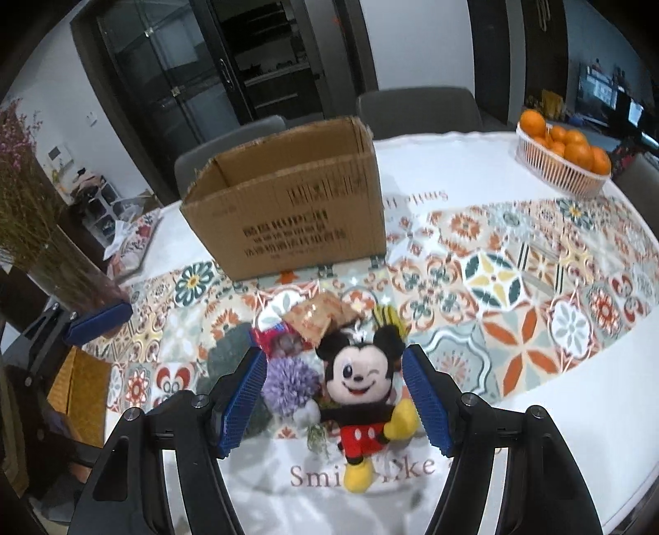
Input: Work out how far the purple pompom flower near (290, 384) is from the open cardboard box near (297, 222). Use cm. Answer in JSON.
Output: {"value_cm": 17.6}
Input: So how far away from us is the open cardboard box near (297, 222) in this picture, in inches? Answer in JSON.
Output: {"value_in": 11.2}
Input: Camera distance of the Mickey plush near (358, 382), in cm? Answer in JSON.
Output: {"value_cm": 20.7}
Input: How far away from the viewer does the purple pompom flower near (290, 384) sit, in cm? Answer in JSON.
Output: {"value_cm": 21.4}
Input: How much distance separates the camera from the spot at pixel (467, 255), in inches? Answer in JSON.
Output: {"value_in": 12.4}
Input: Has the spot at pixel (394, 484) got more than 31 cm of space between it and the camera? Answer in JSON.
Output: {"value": false}
